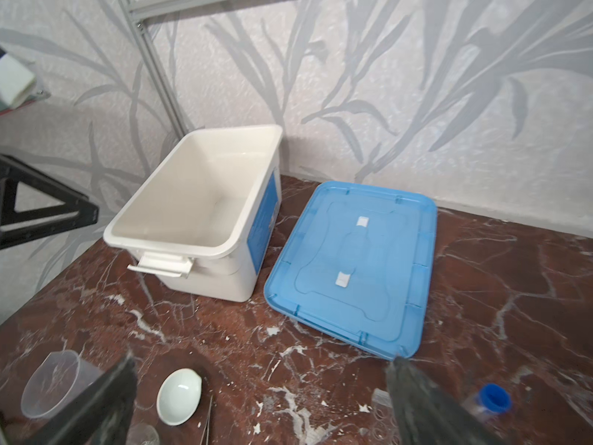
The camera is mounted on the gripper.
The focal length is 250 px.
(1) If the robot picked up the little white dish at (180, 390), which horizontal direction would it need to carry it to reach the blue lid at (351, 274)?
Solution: right
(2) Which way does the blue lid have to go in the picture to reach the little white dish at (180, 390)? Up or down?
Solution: down
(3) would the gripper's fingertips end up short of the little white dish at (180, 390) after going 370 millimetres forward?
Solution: no
